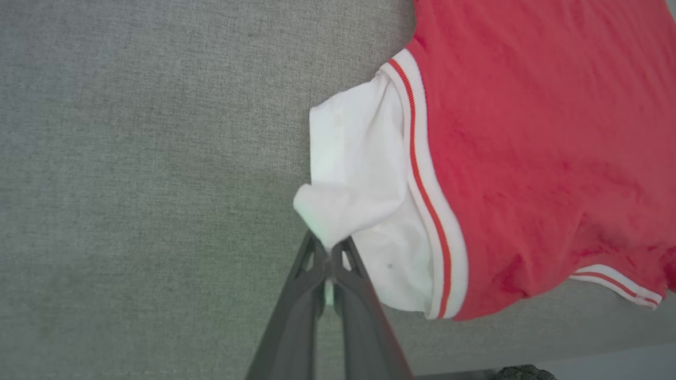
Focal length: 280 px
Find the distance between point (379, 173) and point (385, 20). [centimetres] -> 9.9 cm
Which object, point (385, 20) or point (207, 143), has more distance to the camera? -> point (385, 20)
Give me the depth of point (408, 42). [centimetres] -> 16.7 cm
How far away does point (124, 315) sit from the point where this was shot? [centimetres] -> 12.4 cm
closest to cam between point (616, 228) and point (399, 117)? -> point (399, 117)
